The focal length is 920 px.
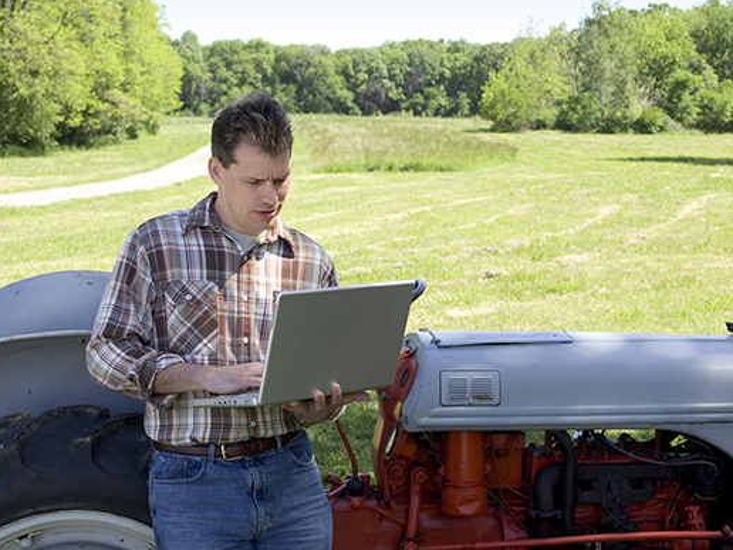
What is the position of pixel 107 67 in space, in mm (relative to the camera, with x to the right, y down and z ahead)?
(-11705, -9381, 42451)

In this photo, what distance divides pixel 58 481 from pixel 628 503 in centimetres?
186

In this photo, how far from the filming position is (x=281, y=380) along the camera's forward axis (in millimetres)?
2190

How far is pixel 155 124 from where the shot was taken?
56299mm

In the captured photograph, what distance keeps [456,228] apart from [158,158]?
23.6 meters

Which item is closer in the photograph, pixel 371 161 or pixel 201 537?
pixel 201 537

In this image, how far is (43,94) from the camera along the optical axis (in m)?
37.7

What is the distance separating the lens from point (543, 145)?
45.6 metres

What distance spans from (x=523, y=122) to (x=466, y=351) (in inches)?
2592

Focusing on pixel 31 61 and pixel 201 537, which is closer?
pixel 201 537

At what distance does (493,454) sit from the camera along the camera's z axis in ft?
10.0

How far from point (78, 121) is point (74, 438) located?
41.0 m

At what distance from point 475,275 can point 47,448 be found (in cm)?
844

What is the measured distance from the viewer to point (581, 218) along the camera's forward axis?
1604 centimetres

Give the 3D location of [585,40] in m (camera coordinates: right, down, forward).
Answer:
(16.48, -17.61, 68.58)

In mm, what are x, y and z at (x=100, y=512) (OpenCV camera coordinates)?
(-755, 674, 2651)

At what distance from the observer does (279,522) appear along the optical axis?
2.48 metres

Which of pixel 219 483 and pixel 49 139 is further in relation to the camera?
pixel 49 139

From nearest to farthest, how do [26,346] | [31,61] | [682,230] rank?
1. [26,346]
2. [682,230]
3. [31,61]

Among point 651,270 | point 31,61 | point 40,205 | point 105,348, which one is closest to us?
point 105,348

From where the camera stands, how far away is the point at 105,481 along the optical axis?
262 cm

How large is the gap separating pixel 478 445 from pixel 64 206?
17.7 metres

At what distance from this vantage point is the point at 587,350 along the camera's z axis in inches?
120
